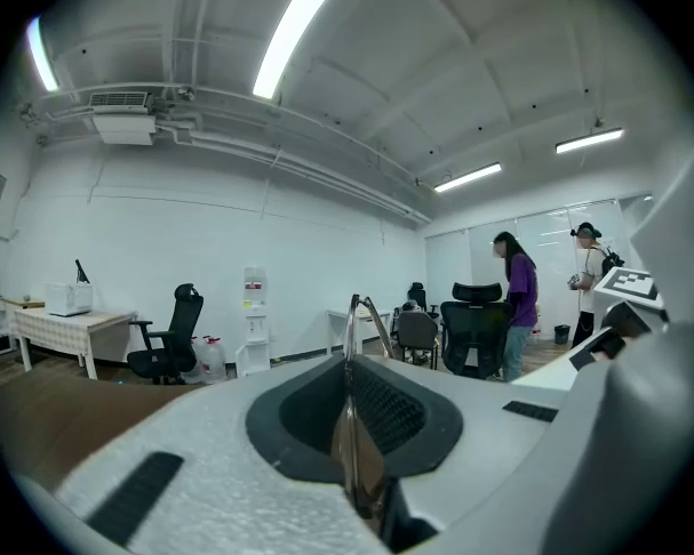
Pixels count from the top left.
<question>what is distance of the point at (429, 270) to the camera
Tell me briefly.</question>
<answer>Approximately 3.93 m.</answer>
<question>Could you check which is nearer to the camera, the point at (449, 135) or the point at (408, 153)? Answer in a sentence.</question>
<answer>Pretty sure it's the point at (449, 135).</answer>
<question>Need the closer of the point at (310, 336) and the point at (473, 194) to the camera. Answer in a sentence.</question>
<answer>The point at (310, 336) is closest.</answer>
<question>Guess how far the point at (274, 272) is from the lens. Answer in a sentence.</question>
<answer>I'd say 2.19 m.</answer>
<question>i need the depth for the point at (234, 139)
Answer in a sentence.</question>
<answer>It's 1.40 m away.</answer>
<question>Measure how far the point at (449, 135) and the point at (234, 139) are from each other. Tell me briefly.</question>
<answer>Straight line: 3.21 m.</answer>
